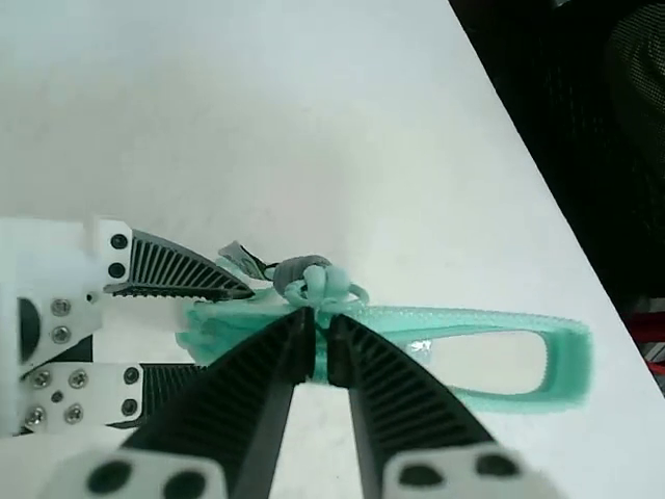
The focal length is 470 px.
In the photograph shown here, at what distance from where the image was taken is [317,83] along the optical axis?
0.362m

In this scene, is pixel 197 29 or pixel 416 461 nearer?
pixel 416 461

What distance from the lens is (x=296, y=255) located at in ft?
1.107

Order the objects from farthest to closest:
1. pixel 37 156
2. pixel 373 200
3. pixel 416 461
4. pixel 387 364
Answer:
pixel 373 200
pixel 37 156
pixel 387 364
pixel 416 461

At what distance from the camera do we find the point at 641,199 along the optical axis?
62.3 centimetres

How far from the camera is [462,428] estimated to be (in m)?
0.088

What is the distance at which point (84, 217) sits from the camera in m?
0.290

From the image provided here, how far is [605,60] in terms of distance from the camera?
0.632 metres

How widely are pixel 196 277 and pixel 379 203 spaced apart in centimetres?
20.0

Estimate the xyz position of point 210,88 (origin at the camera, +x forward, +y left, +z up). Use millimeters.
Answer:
(331, 94, 113)

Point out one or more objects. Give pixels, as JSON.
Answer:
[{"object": "pouch", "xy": [566, 364]}]

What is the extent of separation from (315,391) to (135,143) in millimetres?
206

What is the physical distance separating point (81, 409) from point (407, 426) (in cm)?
12.7

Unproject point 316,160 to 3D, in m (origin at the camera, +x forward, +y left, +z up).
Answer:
(0.353, 0.021, 0.067)

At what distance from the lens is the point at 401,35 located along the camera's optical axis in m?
0.396

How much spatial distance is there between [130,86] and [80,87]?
29mm

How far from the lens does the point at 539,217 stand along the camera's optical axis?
1.404 feet

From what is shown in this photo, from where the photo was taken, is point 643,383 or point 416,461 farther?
point 643,383
